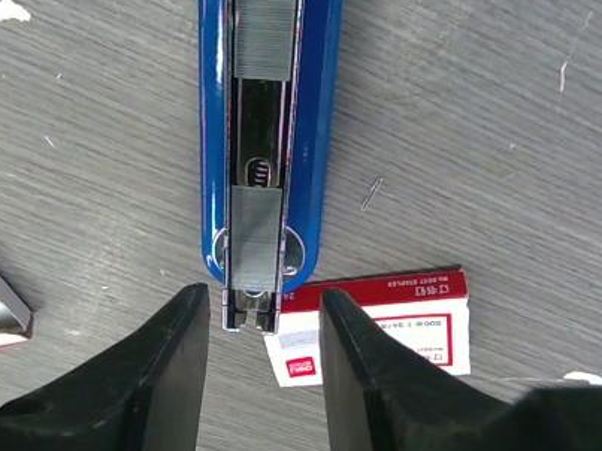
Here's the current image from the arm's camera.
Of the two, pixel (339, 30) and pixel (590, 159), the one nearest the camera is pixel (339, 30).
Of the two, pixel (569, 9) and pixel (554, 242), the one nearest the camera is pixel (569, 9).
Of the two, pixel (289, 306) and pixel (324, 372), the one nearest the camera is pixel (324, 372).
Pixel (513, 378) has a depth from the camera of 22.8 cm.
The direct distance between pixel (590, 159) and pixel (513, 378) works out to 9.8 cm.
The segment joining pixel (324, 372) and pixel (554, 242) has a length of 10.1 cm.
